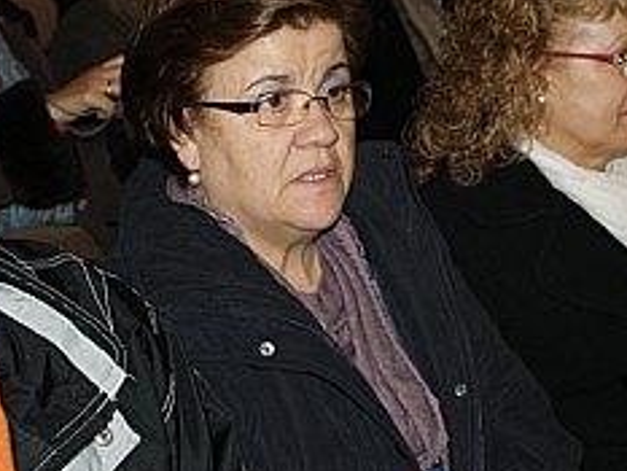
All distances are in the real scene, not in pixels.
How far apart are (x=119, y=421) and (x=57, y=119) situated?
62.0 inches

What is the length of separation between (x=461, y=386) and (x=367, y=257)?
0.24m

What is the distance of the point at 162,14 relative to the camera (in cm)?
244

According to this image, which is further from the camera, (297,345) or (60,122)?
(60,122)

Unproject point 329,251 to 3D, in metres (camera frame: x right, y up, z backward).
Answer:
(0.02, -0.02, -2.57)

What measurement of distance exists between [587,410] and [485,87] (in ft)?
1.77

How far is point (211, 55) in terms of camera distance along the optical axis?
7.84 feet

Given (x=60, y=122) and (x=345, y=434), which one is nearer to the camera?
(x=345, y=434)

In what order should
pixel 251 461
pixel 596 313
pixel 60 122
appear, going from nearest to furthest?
pixel 251 461, pixel 596 313, pixel 60 122

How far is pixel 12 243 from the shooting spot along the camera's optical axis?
225cm

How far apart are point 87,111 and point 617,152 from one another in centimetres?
113

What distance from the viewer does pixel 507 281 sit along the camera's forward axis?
2.83 metres

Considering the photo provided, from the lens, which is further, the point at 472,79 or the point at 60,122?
the point at 60,122

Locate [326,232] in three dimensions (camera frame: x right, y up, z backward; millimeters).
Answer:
(20, 4, -2595)

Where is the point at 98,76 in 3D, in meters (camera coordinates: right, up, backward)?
(-0.42, 0.31, -3.52)

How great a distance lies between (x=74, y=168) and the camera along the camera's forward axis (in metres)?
3.44

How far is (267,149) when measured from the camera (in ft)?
7.82

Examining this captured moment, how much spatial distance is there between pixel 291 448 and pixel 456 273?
0.47m

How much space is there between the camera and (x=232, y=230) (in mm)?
2433

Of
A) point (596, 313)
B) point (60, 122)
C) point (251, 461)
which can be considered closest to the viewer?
point (251, 461)

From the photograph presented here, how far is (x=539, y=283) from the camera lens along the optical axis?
2.80 m

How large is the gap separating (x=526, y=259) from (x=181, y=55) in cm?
71

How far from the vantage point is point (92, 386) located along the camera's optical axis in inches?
77.8
